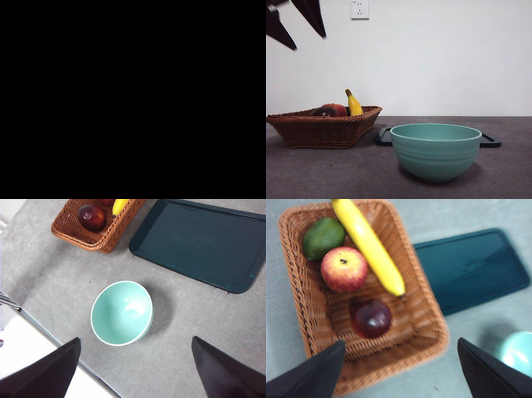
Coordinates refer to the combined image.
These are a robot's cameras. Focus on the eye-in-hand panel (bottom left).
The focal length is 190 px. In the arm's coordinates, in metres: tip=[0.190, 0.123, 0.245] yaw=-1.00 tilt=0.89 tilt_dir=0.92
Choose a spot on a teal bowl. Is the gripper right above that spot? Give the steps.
Teal bowl: pixel (121, 313)
Where the gripper would land: (188, 370)
Error right in the image ~ -0.121 m
Error up in the image ~ 0.112 m
Image right, in the arm's axes = (cos(yaw), sin(yaw)) = (cos(-1.00), sin(-1.00)) = (0.540, -0.841)
Image up, in the arm's axes = (-sin(yaw), cos(yaw)) = (0.841, 0.540)
Move = error right * image right + error up * image up = -0.121 * (0.540, -0.841) + 0.112 * (0.841, 0.540) = (0.029, 0.162) m
Target = tip + move = (0.190, 0.123) + (0.029, 0.162) = (0.219, 0.285) m
Length of the move = sqrt(0.029**2 + 0.162**2) = 0.165 m
Lined up (within 0.02 m)? 0.165 >= 0.02, so no
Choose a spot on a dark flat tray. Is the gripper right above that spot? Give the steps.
Dark flat tray: pixel (199, 242)
Where the gripper would land: (188, 370)
Error right in the image ~ 0.051 m
Error up in the image ~ 0.240 m
Image right, in the arm's axes = (cos(yaw), sin(yaw)) = (cos(-1.00), sin(-1.00)) = (0.540, -0.841)
Image up, in the arm's axes = (-sin(yaw), cos(yaw)) = (0.841, 0.540)
Move = error right * image right + error up * image up = 0.051 * (0.540, -0.841) + 0.240 * (0.841, 0.540) = (0.229, 0.087) m
Target = tip + move = (0.190, 0.123) + (0.229, 0.087) = (0.419, 0.210) m
Length of the move = sqrt(0.229**2 + 0.087**2) = 0.245 m
Lined up (within 0.02 m)? 0.245 >= 0.02, so no
